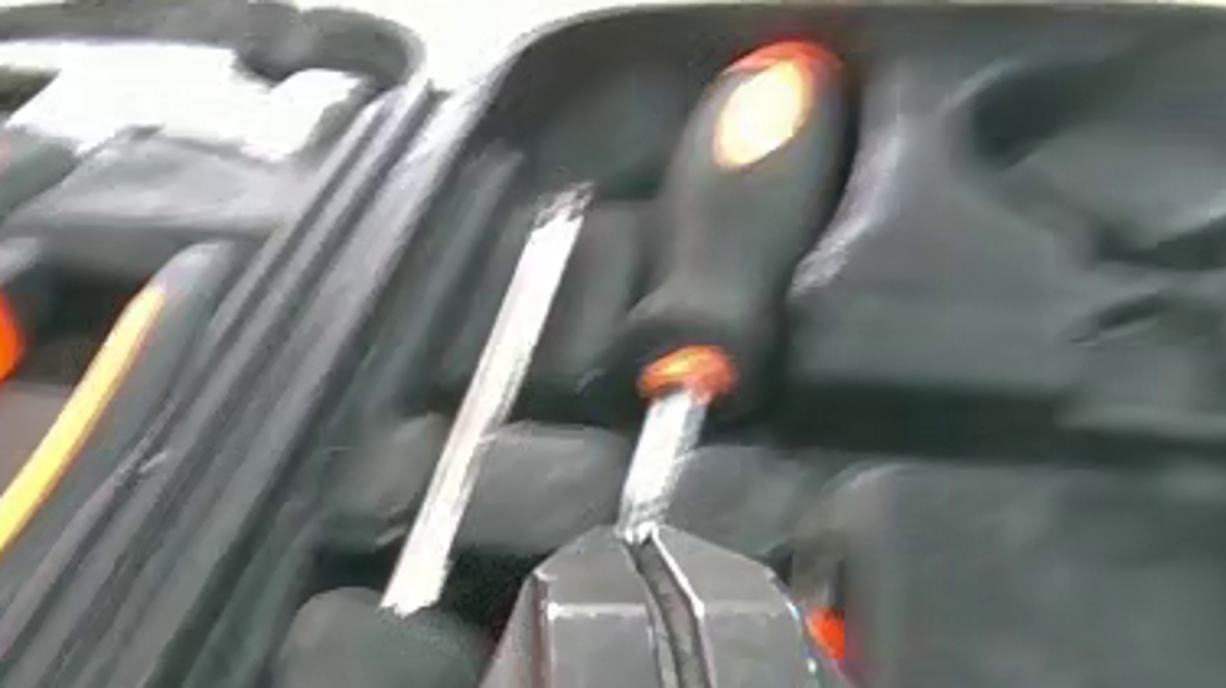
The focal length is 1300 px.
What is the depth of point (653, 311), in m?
0.167
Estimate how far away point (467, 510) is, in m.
0.148
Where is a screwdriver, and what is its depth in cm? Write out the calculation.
Location: (751, 177)
Endpoints: (653, 264), (778, 311)
Apparent size = √((778 - 653)² + (311 - 264)²) = 134 px
Actual size ≈ 1.9 cm
Distance = focal length × actual size / apparent size = 1300 × 1.9 / 134 = 18.4 cm
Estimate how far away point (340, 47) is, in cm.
22.9
